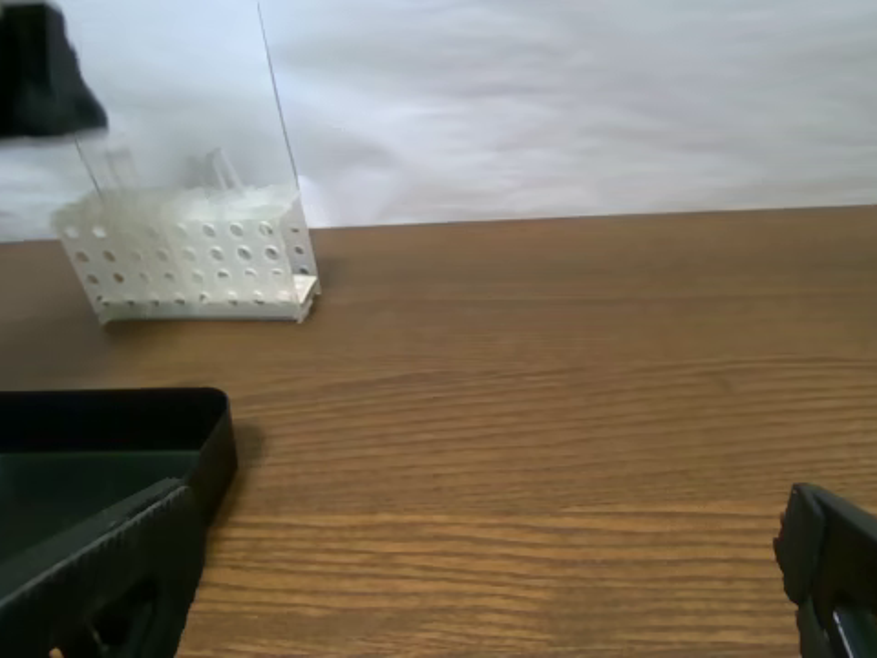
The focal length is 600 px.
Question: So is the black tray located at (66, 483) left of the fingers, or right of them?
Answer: Left

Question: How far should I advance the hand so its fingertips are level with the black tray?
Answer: About 18.1 centimeters

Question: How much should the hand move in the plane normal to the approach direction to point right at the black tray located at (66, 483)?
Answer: 24.5 centimeters to the left, 16.2 centimeters down

